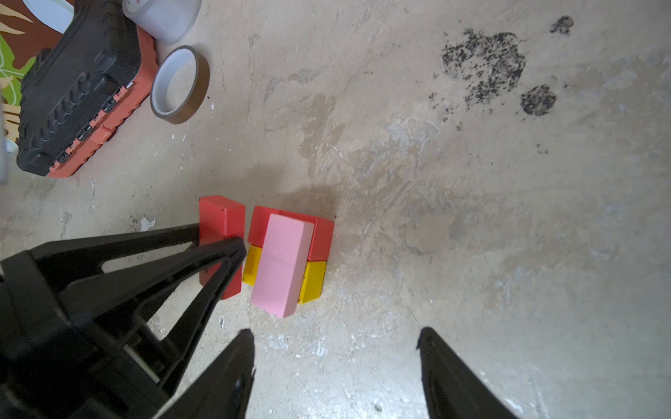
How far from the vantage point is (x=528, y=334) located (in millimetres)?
136

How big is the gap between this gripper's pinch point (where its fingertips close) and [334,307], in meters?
0.093

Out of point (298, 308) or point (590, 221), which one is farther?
point (298, 308)

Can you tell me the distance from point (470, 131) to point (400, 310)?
0.126 metres

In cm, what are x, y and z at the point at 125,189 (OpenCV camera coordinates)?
(-29.3, -2.5, 33.0)

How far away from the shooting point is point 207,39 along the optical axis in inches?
12.08

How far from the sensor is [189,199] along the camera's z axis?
0.893ft

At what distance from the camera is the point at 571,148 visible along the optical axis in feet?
0.463

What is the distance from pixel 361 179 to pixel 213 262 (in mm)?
118

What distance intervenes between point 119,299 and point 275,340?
0.135 meters

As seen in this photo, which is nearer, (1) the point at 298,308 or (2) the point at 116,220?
(1) the point at 298,308

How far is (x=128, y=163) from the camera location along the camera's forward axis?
337mm

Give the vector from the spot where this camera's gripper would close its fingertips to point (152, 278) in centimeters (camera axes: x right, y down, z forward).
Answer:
(-7.8, -2.2, 0.8)

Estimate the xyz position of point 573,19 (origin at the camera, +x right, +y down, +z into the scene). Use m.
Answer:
(0.152, -0.113, 0.150)

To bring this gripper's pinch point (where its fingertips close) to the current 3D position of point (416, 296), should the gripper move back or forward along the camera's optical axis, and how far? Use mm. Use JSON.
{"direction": "forward", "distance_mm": 68}

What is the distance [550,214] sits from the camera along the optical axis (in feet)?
0.460

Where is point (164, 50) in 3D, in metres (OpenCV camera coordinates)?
(-0.250, -0.217, 0.345)

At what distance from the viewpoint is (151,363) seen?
4.34 inches

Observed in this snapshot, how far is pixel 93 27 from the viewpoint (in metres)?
0.313

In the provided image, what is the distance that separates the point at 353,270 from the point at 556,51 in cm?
19.2

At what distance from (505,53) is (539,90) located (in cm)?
3.4

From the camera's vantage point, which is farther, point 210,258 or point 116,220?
point 116,220

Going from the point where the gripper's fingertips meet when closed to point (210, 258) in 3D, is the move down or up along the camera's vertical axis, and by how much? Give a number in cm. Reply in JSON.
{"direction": "up", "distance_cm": 2.4}

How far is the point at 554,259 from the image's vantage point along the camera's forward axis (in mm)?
137

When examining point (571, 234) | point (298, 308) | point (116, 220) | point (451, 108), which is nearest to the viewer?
point (571, 234)

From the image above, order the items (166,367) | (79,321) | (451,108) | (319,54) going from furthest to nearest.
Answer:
(319,54), (451,108), (166,367), (79,321)

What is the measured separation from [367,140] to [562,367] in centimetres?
17.8
